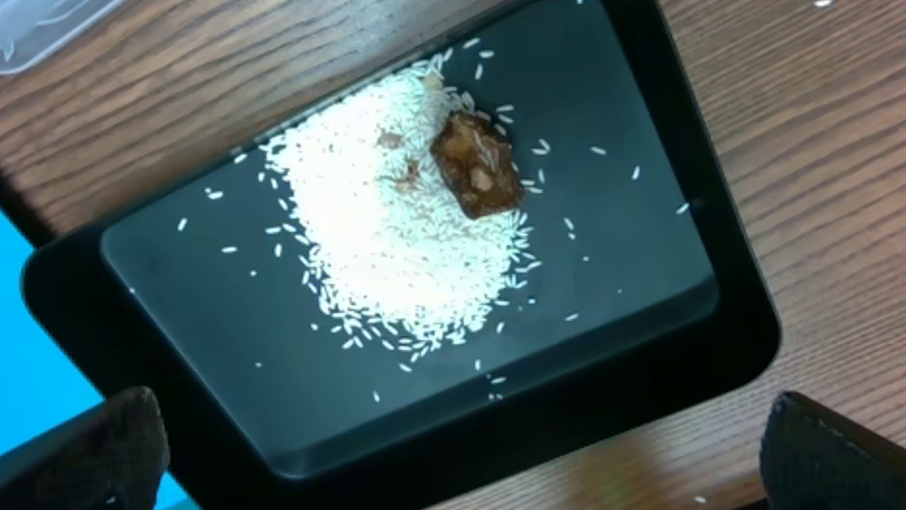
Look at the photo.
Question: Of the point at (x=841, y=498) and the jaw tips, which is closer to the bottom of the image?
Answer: the point at (x=841, y=498)

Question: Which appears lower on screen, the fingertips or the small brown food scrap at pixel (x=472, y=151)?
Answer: the fingertips

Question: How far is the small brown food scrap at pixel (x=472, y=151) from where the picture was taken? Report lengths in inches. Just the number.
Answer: 10

